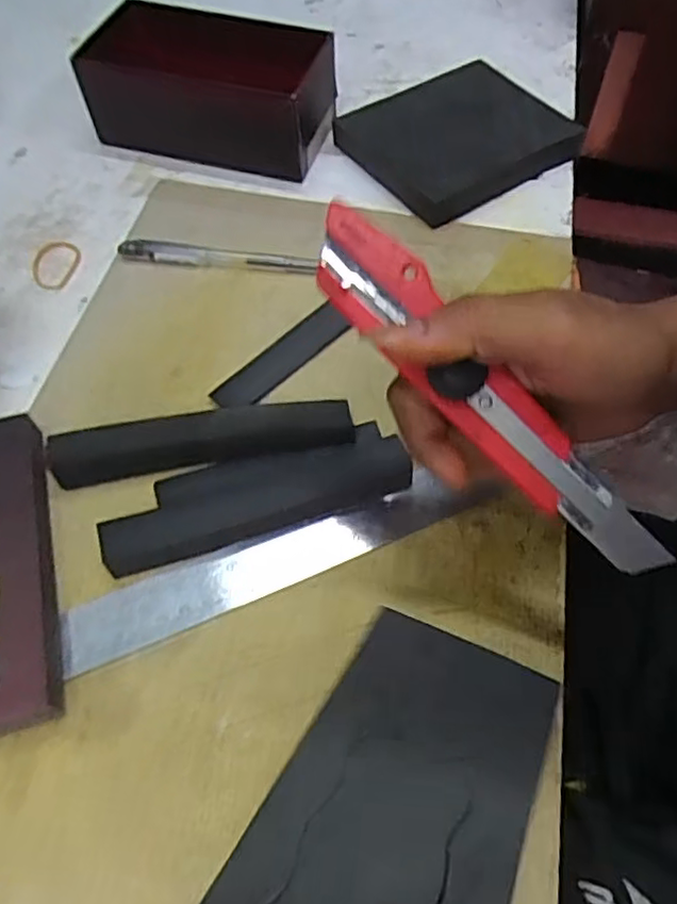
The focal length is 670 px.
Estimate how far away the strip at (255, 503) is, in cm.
32.9
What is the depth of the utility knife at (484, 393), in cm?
25.2
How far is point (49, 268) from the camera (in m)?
0.422
